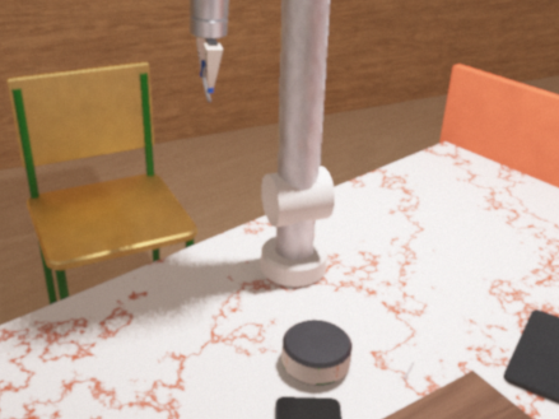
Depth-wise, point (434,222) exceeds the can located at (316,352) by 33.1 cm.
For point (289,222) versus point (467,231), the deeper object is point (467,231).
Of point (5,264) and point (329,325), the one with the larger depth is point (5,264).
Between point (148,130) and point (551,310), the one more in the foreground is point (551,310).
